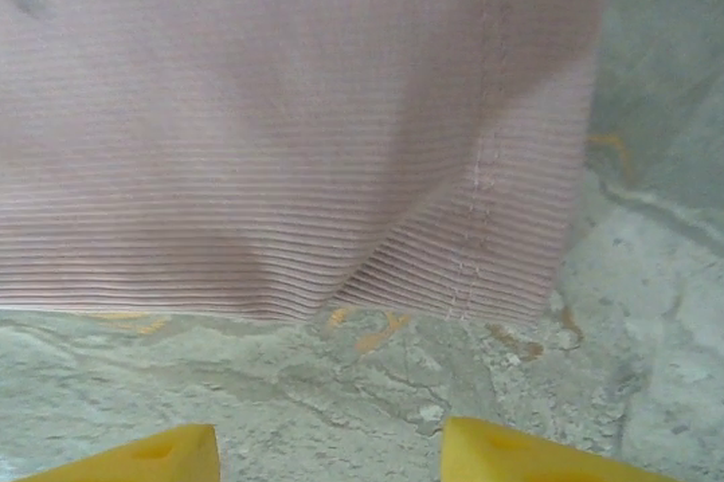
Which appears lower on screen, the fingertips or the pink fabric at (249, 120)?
the fingertips
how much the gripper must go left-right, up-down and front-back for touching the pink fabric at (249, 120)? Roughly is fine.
2 cm to the left, 5 cm up and 3 cm forward
